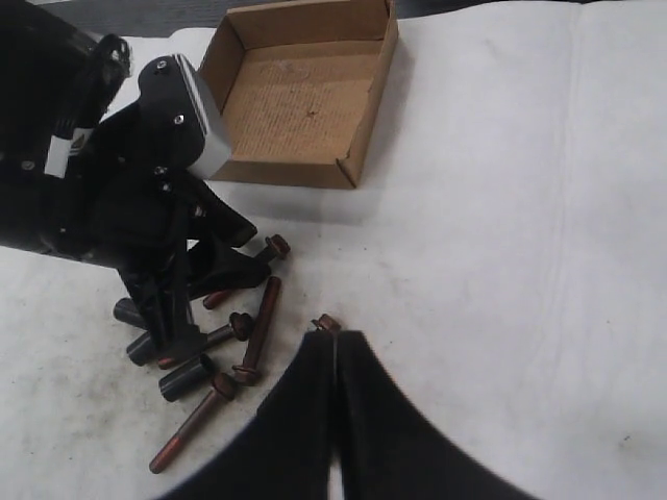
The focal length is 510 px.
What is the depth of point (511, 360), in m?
0.294
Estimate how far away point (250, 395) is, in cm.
33.8
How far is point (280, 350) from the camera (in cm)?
34.5
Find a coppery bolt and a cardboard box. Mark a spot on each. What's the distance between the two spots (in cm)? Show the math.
Coppery bolt: at (246, 372), depth ≈ 33.1 cm
Cardboard box: at (295, 72), depth ≈ 45.2 cm
Offset across the image ≈ 23.2 cm
Depth offset = 45.2 - 33.1 = 12.1 cm
Straight-line distance = sqrt(offset across the image^2 + depth offset^2) = sqrt(23.2^2 + 12.1^2) = 26.2 cm
